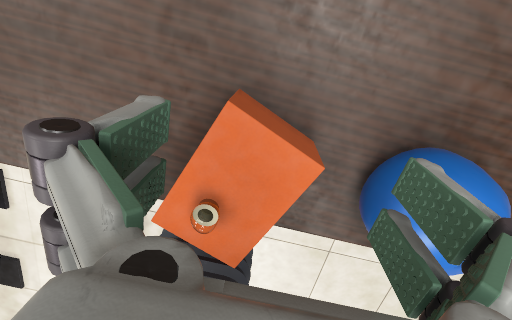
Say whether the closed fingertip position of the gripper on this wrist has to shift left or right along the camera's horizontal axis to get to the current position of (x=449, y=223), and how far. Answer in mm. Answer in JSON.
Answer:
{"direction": "right", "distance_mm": 57}

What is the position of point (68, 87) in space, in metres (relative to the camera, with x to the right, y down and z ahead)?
(-0.453, -0.175, 0.620)

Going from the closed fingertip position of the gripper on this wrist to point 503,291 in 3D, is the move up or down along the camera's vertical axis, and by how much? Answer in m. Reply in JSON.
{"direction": "down", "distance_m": 0.020}

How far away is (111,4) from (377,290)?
8.208 ft

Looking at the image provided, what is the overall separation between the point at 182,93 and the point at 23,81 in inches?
15.39

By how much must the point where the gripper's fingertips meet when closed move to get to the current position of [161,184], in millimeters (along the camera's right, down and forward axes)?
(-59, 5, 0)

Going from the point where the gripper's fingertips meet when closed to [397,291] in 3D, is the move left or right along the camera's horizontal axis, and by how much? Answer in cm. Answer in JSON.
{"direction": "right", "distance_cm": 4.9}

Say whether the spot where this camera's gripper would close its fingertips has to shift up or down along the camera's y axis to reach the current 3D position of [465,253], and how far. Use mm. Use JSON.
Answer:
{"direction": "down", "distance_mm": 23}

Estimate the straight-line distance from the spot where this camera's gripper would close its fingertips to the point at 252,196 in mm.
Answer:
396

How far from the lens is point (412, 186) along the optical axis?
0.114 metres

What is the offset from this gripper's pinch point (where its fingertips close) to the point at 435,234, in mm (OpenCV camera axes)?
(55, 20, -33)

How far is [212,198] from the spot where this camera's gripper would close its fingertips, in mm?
417

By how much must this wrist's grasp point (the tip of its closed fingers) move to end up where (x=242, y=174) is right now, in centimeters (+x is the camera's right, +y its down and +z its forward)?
(-3.8, 2.1, 37.2)

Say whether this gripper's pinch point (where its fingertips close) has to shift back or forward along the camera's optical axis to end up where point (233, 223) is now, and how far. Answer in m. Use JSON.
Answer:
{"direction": "forward", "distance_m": 0.419}

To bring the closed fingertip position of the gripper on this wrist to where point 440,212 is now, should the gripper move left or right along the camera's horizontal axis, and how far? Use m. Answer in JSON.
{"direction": "right", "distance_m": 0.057}

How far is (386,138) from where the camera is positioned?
0.617m

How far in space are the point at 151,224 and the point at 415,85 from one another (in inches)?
78.27

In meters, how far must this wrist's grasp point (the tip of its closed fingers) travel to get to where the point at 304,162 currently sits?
0.363

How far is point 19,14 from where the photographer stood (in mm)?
564

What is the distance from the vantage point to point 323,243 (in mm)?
1983
